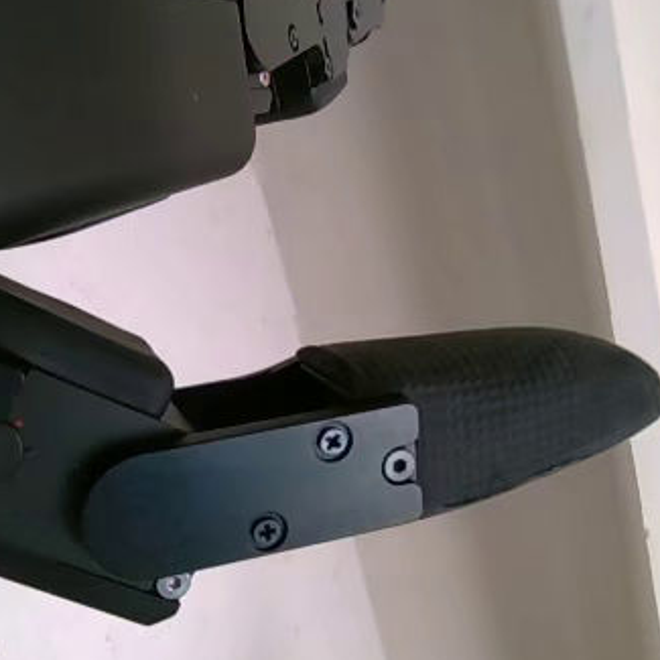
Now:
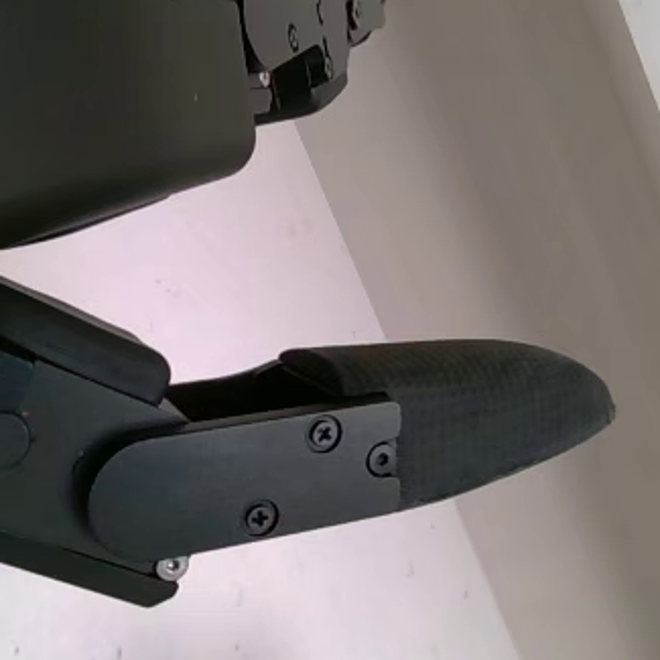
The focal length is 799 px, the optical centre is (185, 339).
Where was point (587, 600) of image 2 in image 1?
[449, 585]
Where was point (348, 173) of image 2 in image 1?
[284, 157]
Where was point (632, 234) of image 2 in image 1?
[541, 257]
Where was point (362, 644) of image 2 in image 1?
[232, 622]
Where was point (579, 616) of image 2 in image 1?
[439, 598]
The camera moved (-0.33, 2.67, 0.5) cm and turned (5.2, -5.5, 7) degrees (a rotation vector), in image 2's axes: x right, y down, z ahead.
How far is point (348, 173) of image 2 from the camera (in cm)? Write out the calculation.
Match in image 1: (284, 157)
Lens distortion: small
With the camera's turn undone = (284, 157) rotated by (-5.2, 5.5, -7) degrees = (342, 214)
Shift in y = 214 - 173 = 41 px
Pixels from centre = 214 - 339 = -125 px
Depth = (focal length * move down - pixels from centre * move ahead) / shift = (799 * 2.67 - (-125) * 0.5) / 41 = (2133.33 - (-62.5)) / 41 = 2195.83 / 41 = 53.6 cm
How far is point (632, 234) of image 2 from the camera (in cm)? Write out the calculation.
Match in image 1: (541, 257)
Lens distortion: small
With the camera's turn undone = (541, 257) rotated by (-5.2, 5.5, -7) degrees = (625, 278)
Shift in y = 278 - 234 = 44 px
Pixels from centre = 278 - 339 = -61 px
Depth = (focal length * move down - pixels from centre * move ahead) / shift = (799 * 2.67 - (-61) * 0.5) / 44 = (2133.33 - (-30.5)) / 44 = 2163.83 / 44 = 49.2 cm
